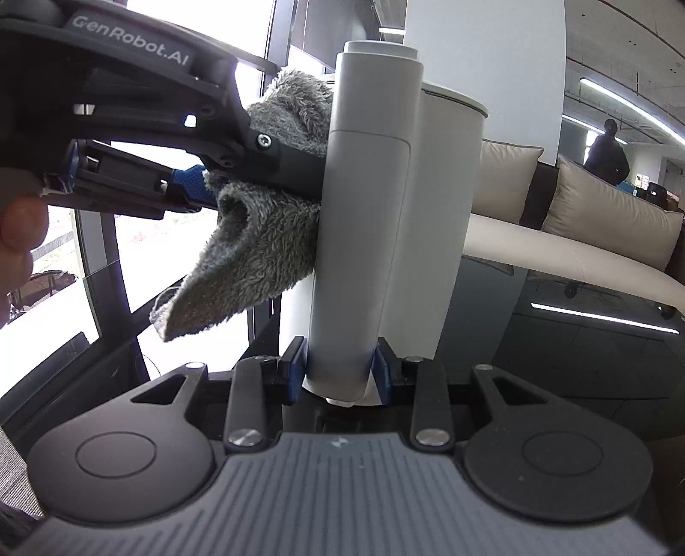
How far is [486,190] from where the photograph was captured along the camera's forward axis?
1.249 metres

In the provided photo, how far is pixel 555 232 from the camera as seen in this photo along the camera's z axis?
116.8 cm

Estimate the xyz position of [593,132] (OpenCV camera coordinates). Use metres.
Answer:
(5.302, -2.939, 4.618)

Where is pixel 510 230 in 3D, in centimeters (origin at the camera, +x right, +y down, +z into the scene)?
(62.8, -15.3, 105.3)

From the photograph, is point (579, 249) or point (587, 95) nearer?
point (579, 249)

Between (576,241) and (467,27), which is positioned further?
(467,27)

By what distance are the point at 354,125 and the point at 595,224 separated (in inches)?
57.09

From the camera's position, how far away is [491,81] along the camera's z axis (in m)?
1.358

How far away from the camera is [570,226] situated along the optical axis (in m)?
1.101

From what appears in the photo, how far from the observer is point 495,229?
1.046 meters

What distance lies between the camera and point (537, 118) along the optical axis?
1354 millimetres

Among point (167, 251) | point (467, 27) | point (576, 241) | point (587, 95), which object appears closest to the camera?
point (167, 251)

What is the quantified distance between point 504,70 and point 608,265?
1.172 meters

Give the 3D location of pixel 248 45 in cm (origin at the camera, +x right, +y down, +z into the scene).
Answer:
(-66.9, -162.4, 177.3)

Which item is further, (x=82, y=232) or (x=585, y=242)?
(x=585, y=242)

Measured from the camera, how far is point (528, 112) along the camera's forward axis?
1.355 metres

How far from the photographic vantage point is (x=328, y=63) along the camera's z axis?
8.967 ft

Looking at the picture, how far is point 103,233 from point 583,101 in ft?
24.733

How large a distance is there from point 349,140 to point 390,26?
682.9 cm

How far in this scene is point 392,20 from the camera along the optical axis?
471.3 centimetres

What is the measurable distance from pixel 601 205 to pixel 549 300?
1.006m

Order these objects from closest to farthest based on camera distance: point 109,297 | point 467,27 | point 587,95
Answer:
point 109,297, point 467,27, point 587,95

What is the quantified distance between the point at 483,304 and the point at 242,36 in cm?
226.2
